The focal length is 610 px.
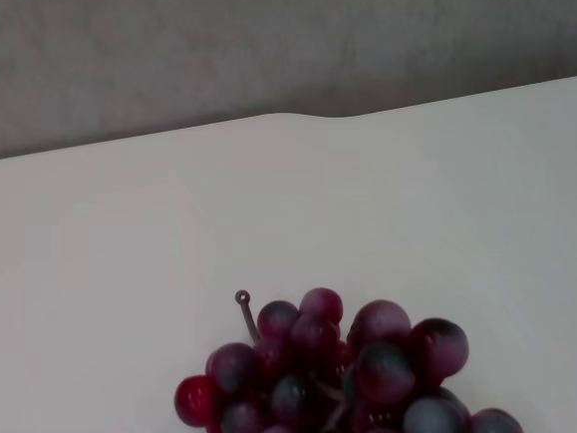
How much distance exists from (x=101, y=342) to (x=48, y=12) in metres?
0.212

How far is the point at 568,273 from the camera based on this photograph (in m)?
0.344

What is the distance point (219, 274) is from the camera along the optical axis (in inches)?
14.22

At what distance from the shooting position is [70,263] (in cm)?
37.7

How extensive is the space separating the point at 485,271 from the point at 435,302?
0.038 meters

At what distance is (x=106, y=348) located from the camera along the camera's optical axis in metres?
0.331

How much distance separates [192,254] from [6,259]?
11.7 centimetres

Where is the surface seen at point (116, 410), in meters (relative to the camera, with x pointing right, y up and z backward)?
(-0.086, -0.097, -0.305)

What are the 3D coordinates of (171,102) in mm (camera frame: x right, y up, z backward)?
(-87, 86, -456)

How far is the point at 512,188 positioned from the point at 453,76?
144 mm

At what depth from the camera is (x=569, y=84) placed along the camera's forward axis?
463 millimetres

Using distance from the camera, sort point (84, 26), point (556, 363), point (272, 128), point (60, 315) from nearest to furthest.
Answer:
point (556, 363), point (60, 315), point (84, 26), point (272, 128)

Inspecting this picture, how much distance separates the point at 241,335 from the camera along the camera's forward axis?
331mm

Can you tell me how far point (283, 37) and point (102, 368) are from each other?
10.12 inches

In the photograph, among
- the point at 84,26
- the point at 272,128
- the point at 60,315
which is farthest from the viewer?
the point at 272,128

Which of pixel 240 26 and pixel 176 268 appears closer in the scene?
pixel 176 268

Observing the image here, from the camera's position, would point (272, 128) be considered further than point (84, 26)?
Yes

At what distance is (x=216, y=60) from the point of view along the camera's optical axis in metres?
0.438

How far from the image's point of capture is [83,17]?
39.6 cm

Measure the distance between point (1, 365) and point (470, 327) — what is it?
25.1 cm

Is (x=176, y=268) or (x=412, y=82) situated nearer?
(x=176, y=268)

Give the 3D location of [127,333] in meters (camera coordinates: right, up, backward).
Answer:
(-0.089, -0.065, -0.337)

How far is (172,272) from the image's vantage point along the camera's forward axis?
36.5cm
